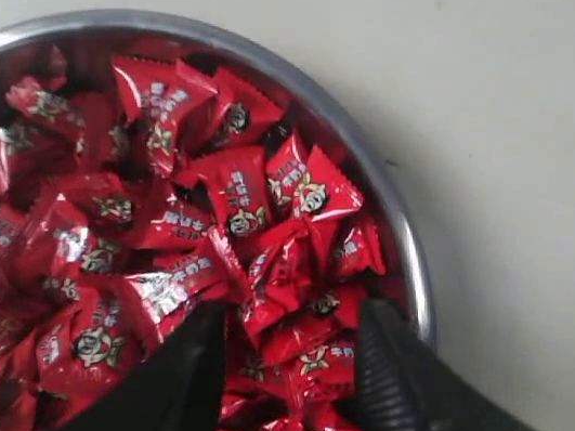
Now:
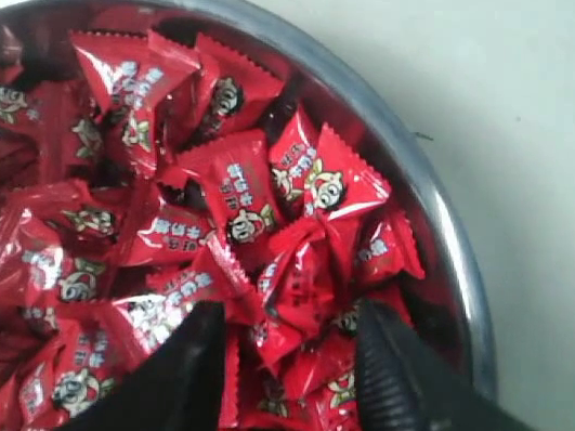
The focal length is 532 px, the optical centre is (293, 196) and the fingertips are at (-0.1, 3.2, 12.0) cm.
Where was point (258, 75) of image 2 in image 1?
[263, 103]
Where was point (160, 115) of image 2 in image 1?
[182, 127]
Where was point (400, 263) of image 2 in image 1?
[366, 261]
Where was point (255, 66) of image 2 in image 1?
[262, 96]
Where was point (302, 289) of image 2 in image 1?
[286, 275]
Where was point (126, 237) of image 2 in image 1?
[140, 225]
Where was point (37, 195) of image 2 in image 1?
[73, 183]
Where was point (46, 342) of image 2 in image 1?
[63, 307]
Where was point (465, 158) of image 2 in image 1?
[424, 183]
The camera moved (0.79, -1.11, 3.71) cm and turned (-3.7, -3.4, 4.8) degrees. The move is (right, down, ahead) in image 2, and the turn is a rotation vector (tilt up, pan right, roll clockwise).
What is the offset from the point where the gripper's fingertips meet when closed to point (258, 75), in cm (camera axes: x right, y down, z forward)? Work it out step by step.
Match in image 1: (263, 103)
Lens distortion: small
With the camera's turn undone = (263, 103) rotated by (3.7, 3.4, -4.8) degrees = (285, 69)
Parallax in x = 285 − 258 = 27 px
Pixels from centre = 285 − 293 = -8 px
Depth = (focal length × move right − pixels from centre × move ahead) / parallax = (532 × 0.79 − (-8) × 3.71) / 27 = (420.28 − (-29.68)) / 27 = 449.96 / 27 = 16.7 cm
Right of the camera = (x − centre x) × depth / focal length = (258 − 293) × 16.7 / 532 = -1.1 cm
Down from the camera = (y − centre y) × depth / focal length = (75 − 196) × 16.7 / 532 = -3.8 cm
From the fingertips = (right, down, depth) − fingertips = (-1.1, -3.8, 16.7) − (-0.1, 3.2, 12.0) = (-1.0, -7.0, 4.7) cm
Would the fingertips close on that exact spot? no
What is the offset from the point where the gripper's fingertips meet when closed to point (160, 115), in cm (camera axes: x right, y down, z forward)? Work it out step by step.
Match in image 1: (182, 127)
Lens distortion: small
With the camera's turn undone = (182, 127) rotated by (3.7, 3.4, -4.8) degrees = (207, 101)
Parallax in x = 207 − 160 = 47 px
Pixels from centre = 207 − 293 = -86 px
Depth = (focal length × move right − pixels from centre × move ahead) / parallax = (532 × 0.79 − (-86) × 3.71) / 47 = (420.28 − (-319.06)) / 47 = 739.34 / 47 = 15.7 cm
Right of the camera = (x − centre x) × depth / focal length = (160 − 293) × 15.7 / 532 = -3.9 cm
Down from the camera = (y − centre y) × depth / focal length = (115 − 196) × 15.7 / 532 = -2.4 cm
From the fingertips = (right, down, depth) − fingertips = (-3.9, -2.4, 15.7) − (-0.1, 3.2, 12.0) = (-3.8, -5.6, 3.7) cm
Would the fingertips close on that exact spot? no
